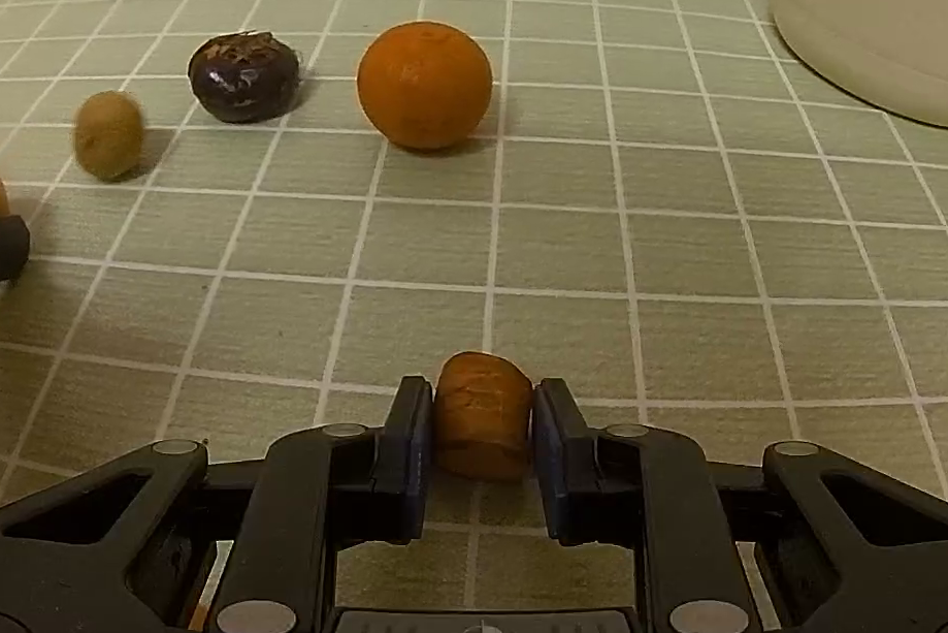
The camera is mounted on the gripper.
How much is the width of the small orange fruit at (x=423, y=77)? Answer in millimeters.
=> 43 millimeters.
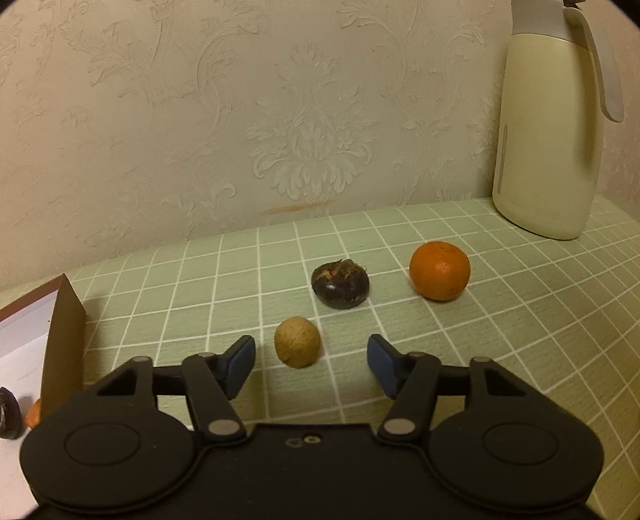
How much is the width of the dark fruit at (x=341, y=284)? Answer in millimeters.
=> 38 millimeters.
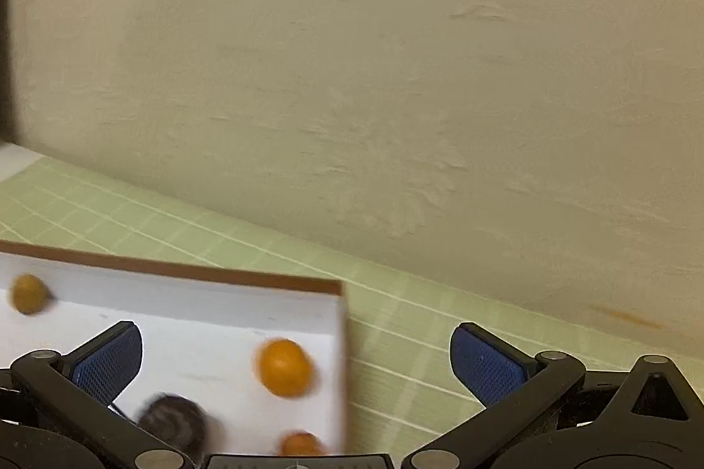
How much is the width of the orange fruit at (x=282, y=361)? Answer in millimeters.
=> 31 millimeters.
